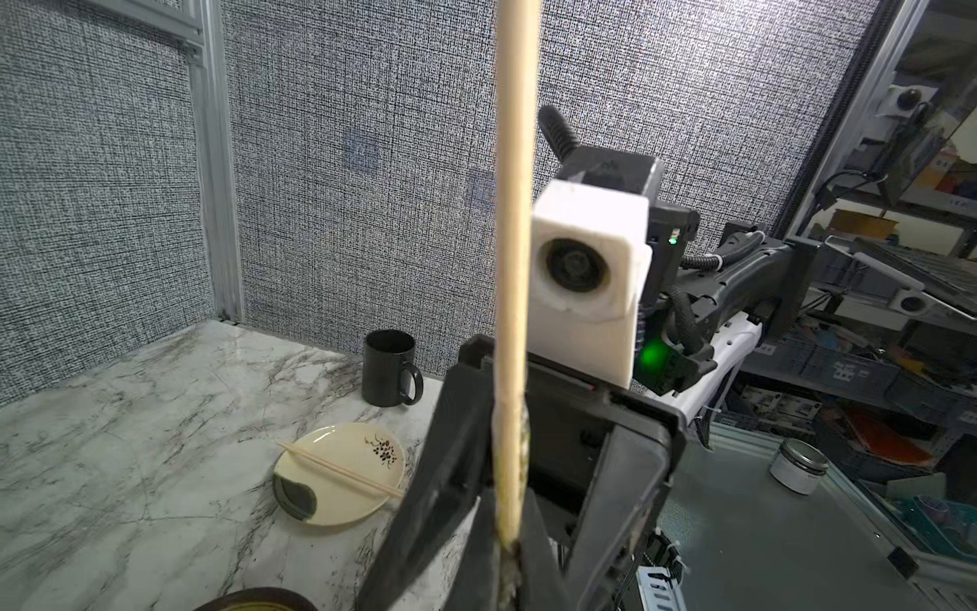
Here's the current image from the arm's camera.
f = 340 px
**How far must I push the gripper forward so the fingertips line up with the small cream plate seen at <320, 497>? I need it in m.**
Roughly 0.197 m

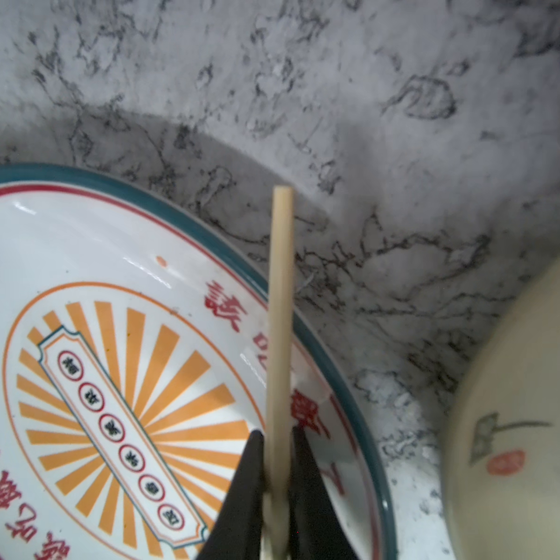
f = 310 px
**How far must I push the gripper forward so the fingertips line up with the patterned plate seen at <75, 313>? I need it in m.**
Roughly 0.030 m

